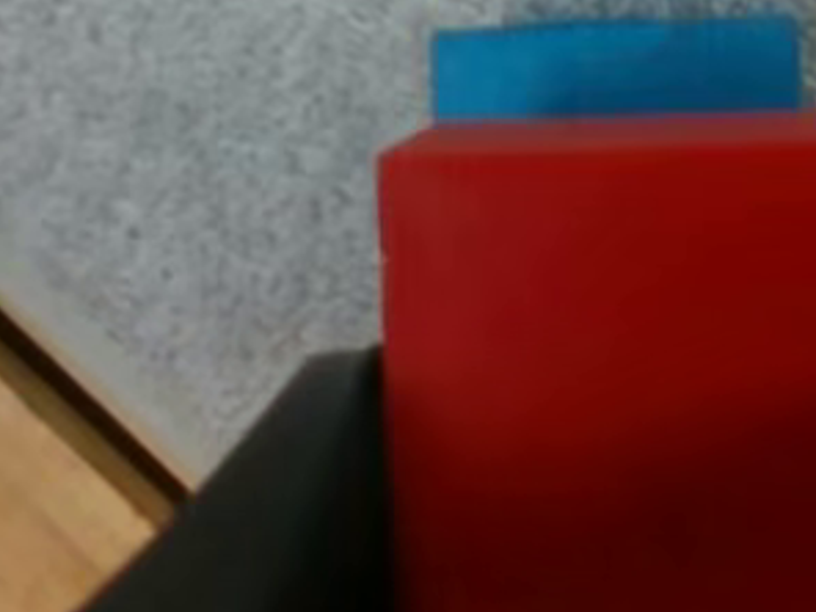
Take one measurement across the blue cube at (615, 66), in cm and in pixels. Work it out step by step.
Actual span: about 4.1 cm
Endpoints: (430, 73), (804, 60)
Span in the image = sqrt((804 - 430)^2 + (73 - 60)^2) = 374 px
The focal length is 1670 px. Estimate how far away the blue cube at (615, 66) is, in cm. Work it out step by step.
Distance from the camera = focal length * actual span / span in the image = 1670 * 4.1 / 374 = 18.3 cm
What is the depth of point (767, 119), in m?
0.150
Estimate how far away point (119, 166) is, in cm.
23.2
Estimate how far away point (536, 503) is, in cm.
11.5
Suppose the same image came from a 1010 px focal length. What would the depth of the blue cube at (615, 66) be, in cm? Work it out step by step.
Distance from the camera = focal length * actual span / span in the image = 1010 * 4.1 / 374 = 11.1 cm
